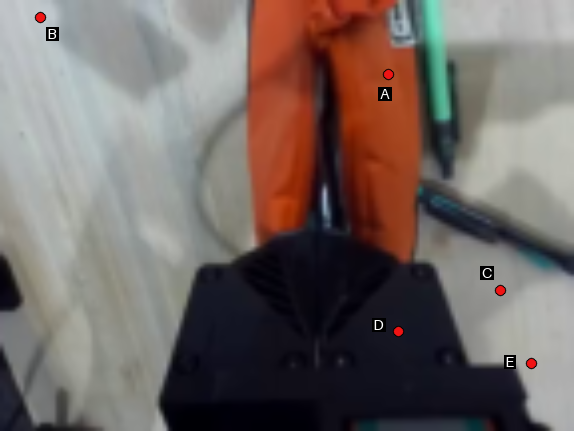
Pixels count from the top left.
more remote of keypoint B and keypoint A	Keypoint B
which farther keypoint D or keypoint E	Keypoint E
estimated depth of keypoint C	26.7 cm
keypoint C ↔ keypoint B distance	33.3 cm
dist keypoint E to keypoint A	22.6 cm
